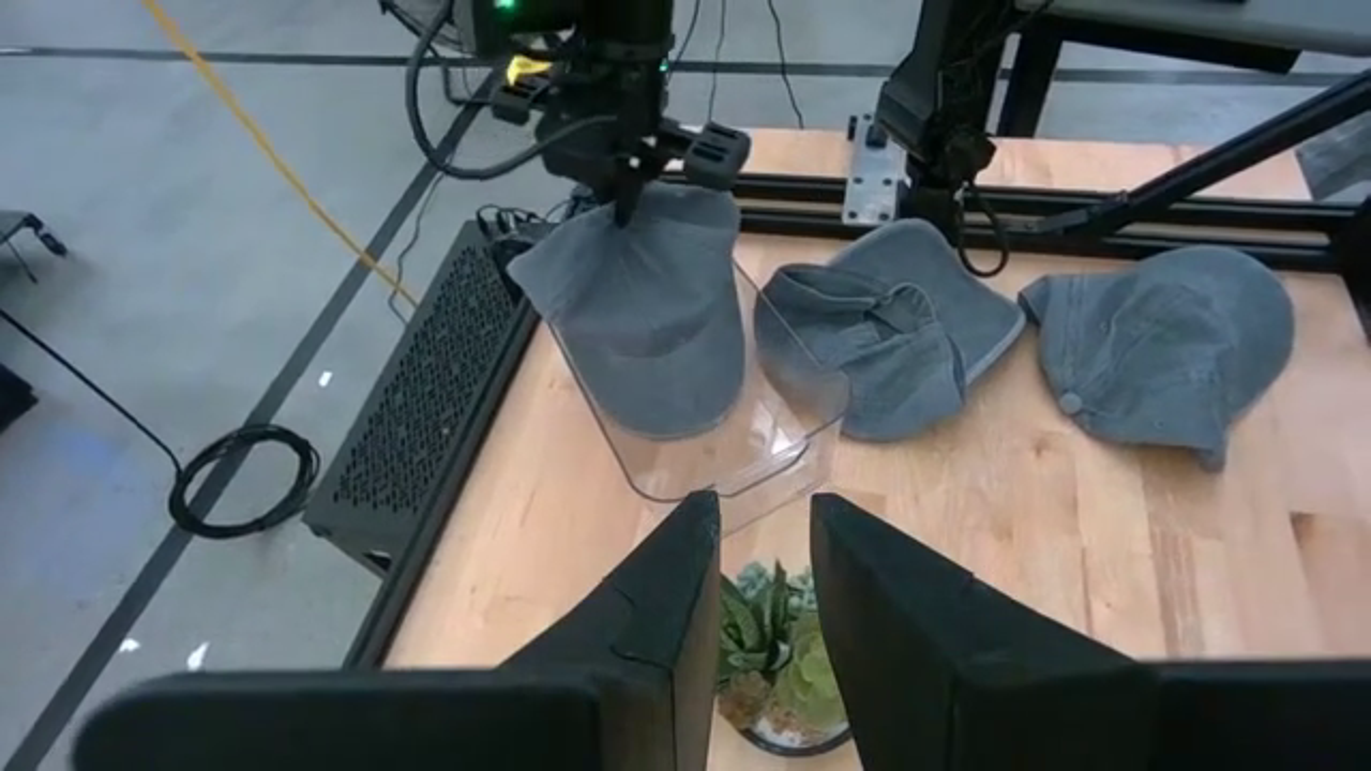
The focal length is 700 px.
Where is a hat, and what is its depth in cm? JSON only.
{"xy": [1168, 333], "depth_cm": 54.8}
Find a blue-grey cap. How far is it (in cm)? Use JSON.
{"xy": [896, 320], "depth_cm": 62.0}
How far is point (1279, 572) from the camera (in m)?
0.475
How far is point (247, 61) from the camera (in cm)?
313.7
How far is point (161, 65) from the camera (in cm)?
316.9
